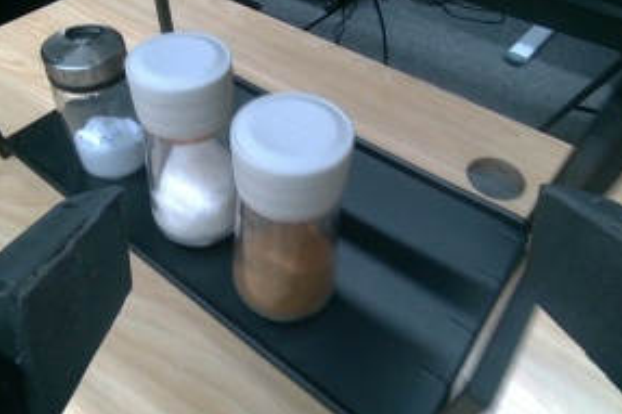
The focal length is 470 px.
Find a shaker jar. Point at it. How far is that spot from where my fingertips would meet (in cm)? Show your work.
Where the fingertips would meet: pixel (318, 210), depth: about 11.2 cm
Shaker jar: pixel (81, 50), depth: about 30.7 cm
Ahead = object depth - fingertip depth = 30.7 - 11.2 = 19.5 cm
Right of the fingertips: about -13.9 cm
Down from the fingertips: about -9.0 cm
Total distance = sqrt(ahead^2 + right^2 + down^2) = sqrt(19.5^2 + (-13.9)^2 + (-9.0)^2) = 25.6 cm
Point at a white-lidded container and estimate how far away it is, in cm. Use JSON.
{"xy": [178, 63], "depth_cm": 24.7}
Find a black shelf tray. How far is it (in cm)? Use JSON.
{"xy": [376, 354], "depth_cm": 28.1}
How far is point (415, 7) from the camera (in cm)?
191.3
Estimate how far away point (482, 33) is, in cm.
178.7
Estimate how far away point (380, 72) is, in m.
0.50
